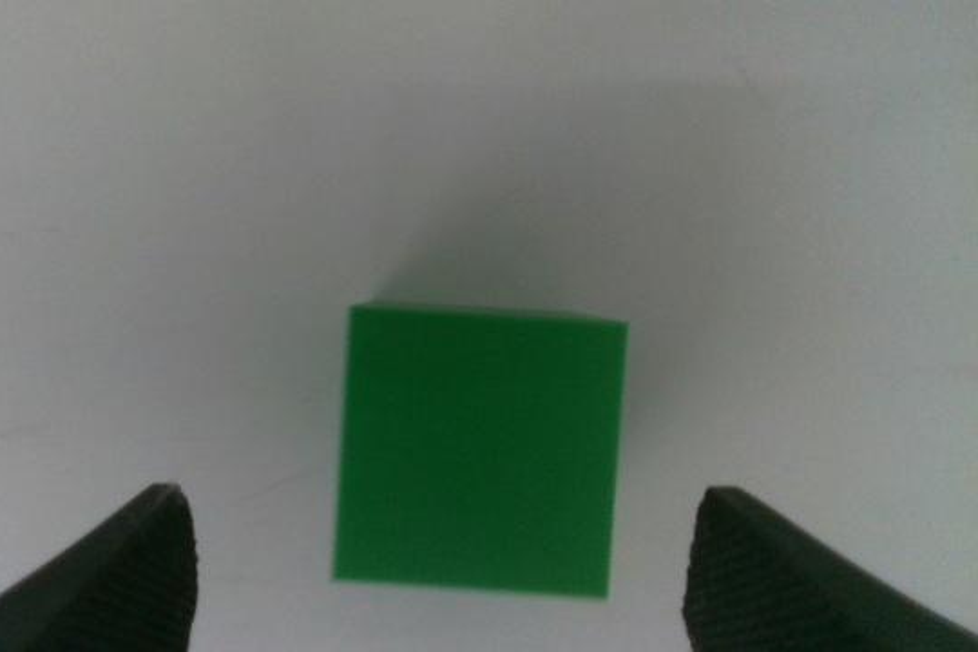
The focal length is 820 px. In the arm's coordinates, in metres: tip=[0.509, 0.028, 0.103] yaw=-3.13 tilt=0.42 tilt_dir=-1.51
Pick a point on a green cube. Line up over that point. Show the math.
Green cube: pixel (477, 489)
Going straight down, the gripper lands at: (434, 525)
Error right in the image: about 0.007 m
Error up in the image: about 0.006 m
Image right, in the arm's axes = (cos(yaw), sin(yaw)) = (cos(-3.13), sin(-3.13)) = (-1.000, -0.012)
Image up, in the arm's axes = (-sin(yaw), cos(yaw)) = (0.012, -1.000)
Move = error right * image right + error up * image up = 0.007 * (-1.000, -0.012) + 0.006 * (0.012, -1.000) = (-0.007, -0.006) m
Goal = tip + move = (0.509, 0.028) + (-0.007, -0.006) = (0.502, 0.022) m
Length of the move = sqrt((-0.007)^2 + (-0.006)^2) = 0.009 m
Lined up before moving (within 0.02 m)? 0.009 < 0.02, so yes
